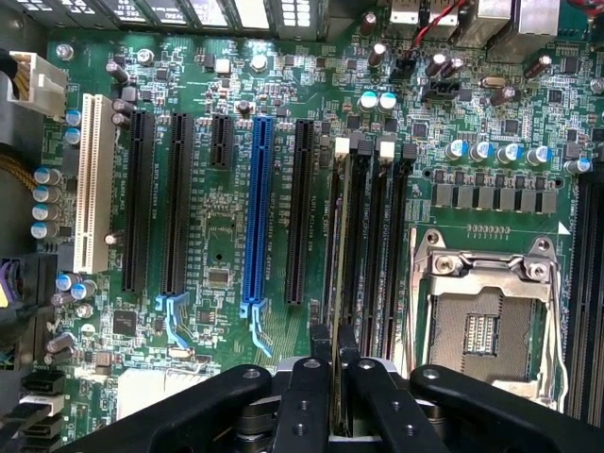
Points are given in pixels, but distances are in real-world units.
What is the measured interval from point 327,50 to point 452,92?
0.065 metres

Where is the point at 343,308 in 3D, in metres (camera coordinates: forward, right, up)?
(0.186, 0.021, -0.039)

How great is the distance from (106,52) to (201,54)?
4.9 cm

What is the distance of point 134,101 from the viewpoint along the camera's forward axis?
18.7 cm

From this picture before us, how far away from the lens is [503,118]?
0.608 feet

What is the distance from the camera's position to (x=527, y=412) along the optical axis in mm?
83

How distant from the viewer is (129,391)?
18.2cm

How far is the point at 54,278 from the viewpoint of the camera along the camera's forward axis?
18.8 centimetres

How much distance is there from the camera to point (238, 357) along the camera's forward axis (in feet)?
0.625

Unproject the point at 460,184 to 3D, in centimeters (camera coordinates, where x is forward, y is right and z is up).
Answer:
(18.6, 8.0, 2.3)

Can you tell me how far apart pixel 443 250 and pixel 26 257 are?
201 millimetres

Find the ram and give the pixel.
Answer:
(339, 274)

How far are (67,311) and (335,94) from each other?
0.178m

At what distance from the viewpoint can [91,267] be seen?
176 mm

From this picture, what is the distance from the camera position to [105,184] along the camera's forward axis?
182 mm
